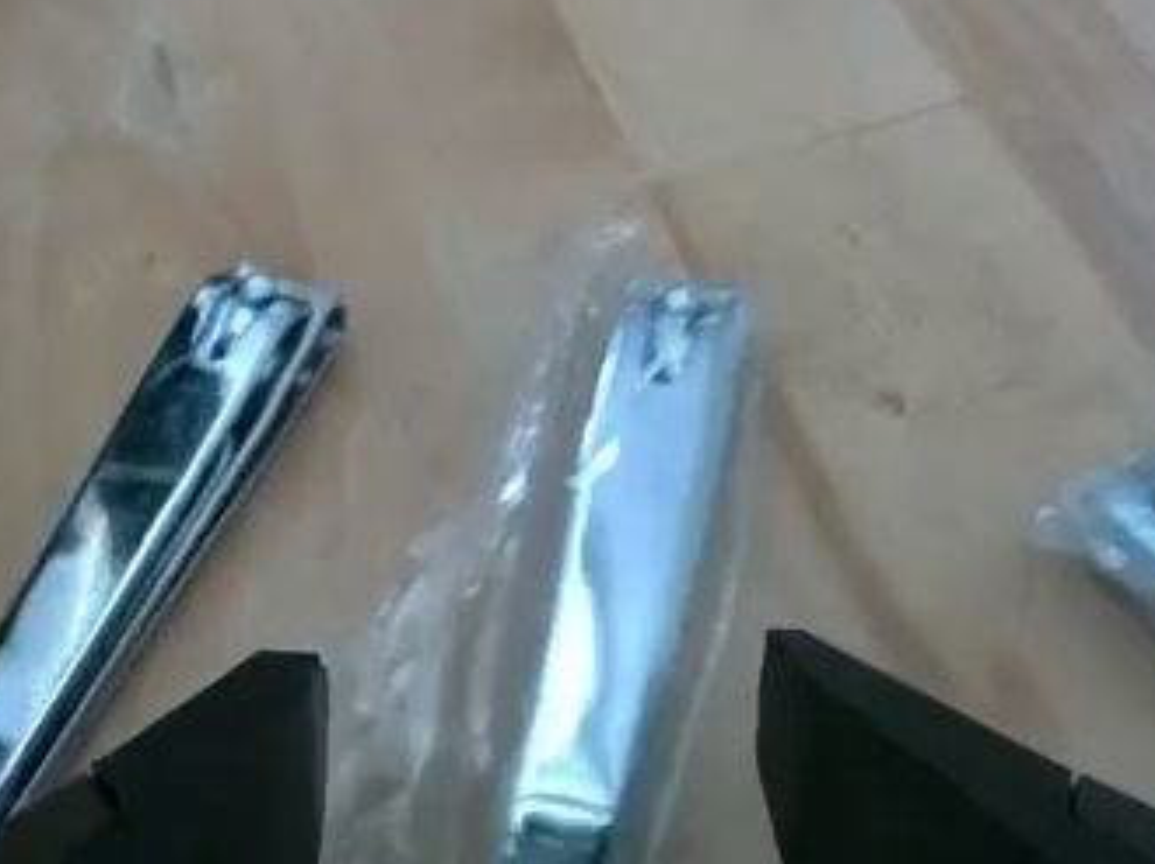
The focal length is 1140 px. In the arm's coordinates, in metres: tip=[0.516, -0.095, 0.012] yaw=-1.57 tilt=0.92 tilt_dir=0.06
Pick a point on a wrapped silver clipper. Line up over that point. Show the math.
Wrapped silver clipper: pixel (600, 638)
Where the gripper would land: (537, 691)
Gap right in the picture ≈ 0.007 m
Gap up in the picture ≈ 0.005 m
Picture right, in the arm's axes = (cos(yaw), sin(yaw)) = (cos(-1.57), sin(-1.57)) = (0.001, -1.000)
Picture up, in the arm's axes = (-sin(yaw), cos(yaw)) = (1.000, 0.001)
Move = gap right × picture right + gap up × picture up = 0.007 × (0.001, -1.000) + 0.005 × (1.000, 0.001) = (0.005, -0.007) m
New position = tip + move = (0.516, -0.095) + (0.005, -0.007) = (0.521, -0.102) m
Length of the move = √(0.005² + (-0.007)²) = 0.009 m
Lined up to begin with (within 0.02 m)? 0.009 < 0.02, so yes
